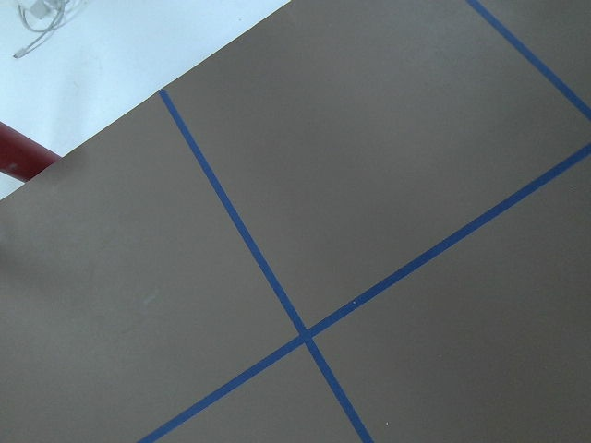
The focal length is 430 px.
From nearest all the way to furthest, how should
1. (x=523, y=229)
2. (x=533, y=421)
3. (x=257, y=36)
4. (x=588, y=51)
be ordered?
1. (x=533, y=421)
2. (x=523, y=229)
3. (x=588, y=51)
4. (x=257, y=36)

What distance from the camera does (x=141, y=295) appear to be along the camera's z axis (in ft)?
1.740

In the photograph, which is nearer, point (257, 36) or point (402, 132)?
point (402, 132)

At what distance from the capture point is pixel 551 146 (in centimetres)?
47.9

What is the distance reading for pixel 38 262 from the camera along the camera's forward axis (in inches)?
22.50

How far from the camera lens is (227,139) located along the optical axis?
56.3 centimetres

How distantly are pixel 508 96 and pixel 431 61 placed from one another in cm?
10.1

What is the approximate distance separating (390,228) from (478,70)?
0.734 feet

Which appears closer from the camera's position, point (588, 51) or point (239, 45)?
point (588, 51)

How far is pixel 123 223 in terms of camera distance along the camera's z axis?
561 mm

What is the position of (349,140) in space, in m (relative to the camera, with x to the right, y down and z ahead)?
(0.067, -0.102, 0.529)

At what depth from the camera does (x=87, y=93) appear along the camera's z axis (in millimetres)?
752

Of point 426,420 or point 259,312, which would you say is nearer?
point 426,420

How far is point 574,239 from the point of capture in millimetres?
450

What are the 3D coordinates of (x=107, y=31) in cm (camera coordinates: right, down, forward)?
(-34.2, -34.9, 77.9)

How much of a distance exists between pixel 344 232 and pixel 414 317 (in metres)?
0.122

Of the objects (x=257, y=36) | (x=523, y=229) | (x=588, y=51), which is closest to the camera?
(x=523, y=229)

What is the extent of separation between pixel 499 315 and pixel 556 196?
14.5cm

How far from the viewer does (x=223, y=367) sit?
1.602 ft

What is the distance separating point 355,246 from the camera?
49.4 cm

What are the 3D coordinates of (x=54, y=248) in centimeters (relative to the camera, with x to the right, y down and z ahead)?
(-32.3, 3.4, 57.2)

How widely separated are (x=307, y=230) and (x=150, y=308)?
0.704 feet

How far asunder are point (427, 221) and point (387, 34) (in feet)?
0.837
